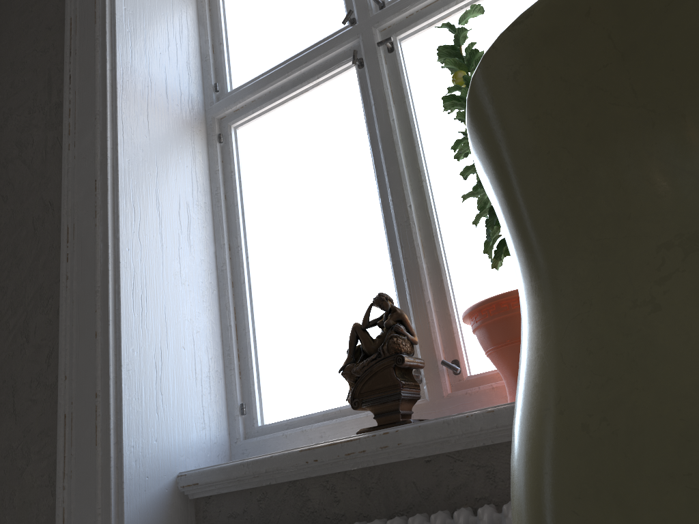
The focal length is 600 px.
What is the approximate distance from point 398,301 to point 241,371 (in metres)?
0.57

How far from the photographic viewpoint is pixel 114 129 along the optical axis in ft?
5.81

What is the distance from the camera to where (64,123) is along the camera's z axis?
1859 millimetres

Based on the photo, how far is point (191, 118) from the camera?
6.81 ft

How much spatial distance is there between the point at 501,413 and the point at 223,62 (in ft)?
5.46

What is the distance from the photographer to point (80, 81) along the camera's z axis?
73.8 inches

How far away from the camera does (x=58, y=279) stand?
1755mm

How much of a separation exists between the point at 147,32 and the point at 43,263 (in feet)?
2.73

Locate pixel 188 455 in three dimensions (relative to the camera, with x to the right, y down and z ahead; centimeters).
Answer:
(-50, 52, 162)

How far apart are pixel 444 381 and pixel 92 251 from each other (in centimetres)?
101

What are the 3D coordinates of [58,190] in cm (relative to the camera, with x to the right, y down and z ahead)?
(-98, -22, 186)

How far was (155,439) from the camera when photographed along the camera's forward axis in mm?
1551

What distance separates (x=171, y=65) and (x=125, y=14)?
0.67ft

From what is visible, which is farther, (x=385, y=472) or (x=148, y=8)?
(x=148, y=8)

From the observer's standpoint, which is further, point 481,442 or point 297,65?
point 297,65

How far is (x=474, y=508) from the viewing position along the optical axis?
1.22 metres

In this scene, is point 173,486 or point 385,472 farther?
point 173,486

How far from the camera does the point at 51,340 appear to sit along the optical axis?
1.71 m

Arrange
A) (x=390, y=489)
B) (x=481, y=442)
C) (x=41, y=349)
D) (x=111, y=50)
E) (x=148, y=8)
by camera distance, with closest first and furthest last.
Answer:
(x=481, y=442) → (x=390, y=489) → (x=41, y=349) → (x=111, y=50) → (x=148, y=8)

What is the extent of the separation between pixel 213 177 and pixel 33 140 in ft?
1.95

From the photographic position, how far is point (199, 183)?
6.59ft

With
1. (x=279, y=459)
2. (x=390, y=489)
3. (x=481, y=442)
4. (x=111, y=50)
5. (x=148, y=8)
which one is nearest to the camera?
(x=481, y=442)

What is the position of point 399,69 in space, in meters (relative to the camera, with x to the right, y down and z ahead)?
(0.07, -0.57, 1.79)
